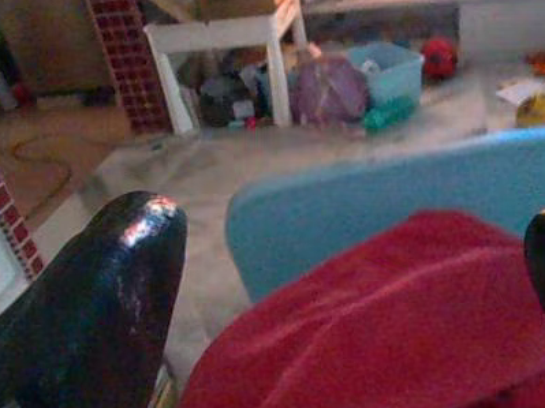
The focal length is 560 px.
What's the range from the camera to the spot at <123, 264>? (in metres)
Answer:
approximately 0.077 m
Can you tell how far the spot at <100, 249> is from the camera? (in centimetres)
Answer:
approximately 7.8 cm
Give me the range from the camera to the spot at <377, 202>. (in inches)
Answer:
approximately 16.7 in
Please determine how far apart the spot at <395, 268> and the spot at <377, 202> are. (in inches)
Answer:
approximately 3.9 in
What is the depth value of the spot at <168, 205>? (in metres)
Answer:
approximately 0.100 m
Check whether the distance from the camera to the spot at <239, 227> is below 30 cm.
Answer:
no
